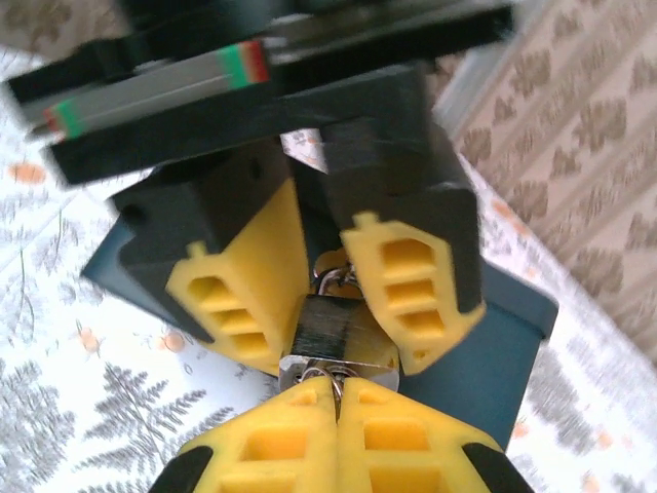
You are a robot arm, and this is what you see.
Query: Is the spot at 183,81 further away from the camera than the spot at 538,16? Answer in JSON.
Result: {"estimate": false}
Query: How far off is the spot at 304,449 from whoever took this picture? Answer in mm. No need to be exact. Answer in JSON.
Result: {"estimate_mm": 70}
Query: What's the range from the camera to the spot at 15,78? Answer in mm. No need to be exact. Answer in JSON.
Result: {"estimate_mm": 74}
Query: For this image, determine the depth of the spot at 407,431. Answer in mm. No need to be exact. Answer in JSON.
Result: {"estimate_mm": 71}
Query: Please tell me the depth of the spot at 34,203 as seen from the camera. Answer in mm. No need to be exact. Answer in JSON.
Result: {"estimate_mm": 266}
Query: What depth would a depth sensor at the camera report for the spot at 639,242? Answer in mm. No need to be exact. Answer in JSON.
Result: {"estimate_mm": 486}
